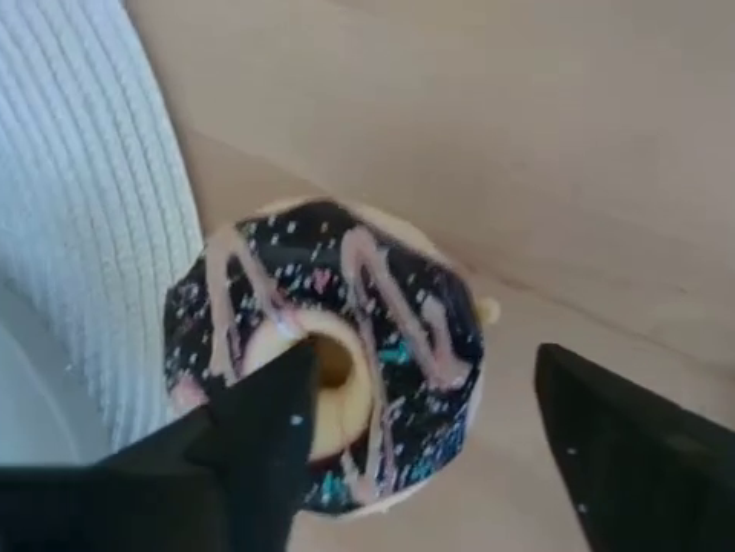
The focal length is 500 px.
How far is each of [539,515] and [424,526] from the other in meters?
0.033

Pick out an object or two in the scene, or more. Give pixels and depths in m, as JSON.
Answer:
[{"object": "chocolate donut", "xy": [359, 328], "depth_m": 0.098}]

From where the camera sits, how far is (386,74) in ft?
0.424

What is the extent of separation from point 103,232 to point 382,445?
0.335ft

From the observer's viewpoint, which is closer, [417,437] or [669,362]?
[417,437]

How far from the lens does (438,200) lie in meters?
0.131

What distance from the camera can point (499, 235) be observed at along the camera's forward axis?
130 mm

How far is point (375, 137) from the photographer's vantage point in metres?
0.132

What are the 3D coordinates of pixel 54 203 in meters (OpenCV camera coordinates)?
(-0.091, -0.021, 0.147)

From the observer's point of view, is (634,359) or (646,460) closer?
(646,460)

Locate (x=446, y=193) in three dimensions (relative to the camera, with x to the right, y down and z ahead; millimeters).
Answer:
(21, -22, 131)

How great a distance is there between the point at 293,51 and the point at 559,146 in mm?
74

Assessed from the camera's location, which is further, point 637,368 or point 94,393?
point 94,393

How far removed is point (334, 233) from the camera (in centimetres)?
10.0

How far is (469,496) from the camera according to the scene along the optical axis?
141mm

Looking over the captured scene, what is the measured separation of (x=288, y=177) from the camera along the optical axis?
137 millimetres

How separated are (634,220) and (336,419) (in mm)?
89

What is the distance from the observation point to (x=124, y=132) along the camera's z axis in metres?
0.140
